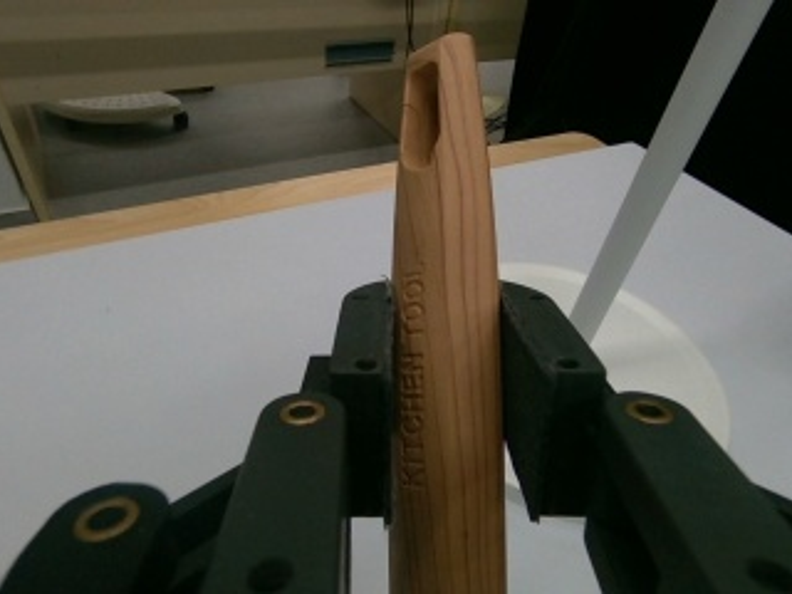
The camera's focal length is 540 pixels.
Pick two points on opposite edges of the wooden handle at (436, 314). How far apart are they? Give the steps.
Physical size ≈ 1.8 cm
Edges: (397, 314), (498, 314)
Size in the image = 498 - 397 = 101 px
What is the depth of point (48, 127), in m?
1.736
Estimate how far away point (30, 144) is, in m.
1.374
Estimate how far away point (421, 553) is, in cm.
8.8
